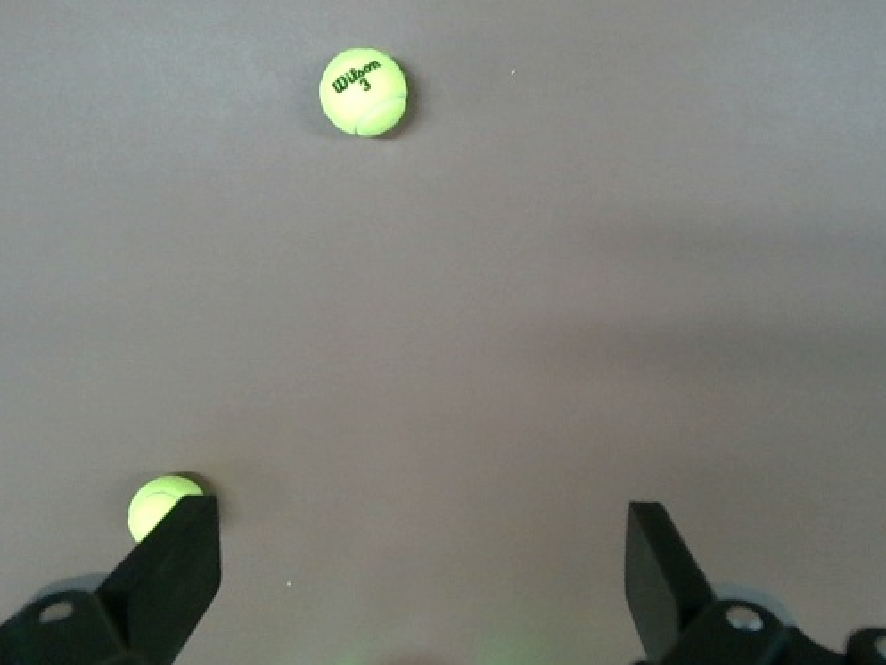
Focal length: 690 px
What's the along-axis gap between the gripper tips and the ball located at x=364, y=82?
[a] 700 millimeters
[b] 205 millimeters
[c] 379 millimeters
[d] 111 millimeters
[c]
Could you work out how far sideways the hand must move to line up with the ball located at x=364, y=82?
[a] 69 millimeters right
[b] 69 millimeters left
[b]
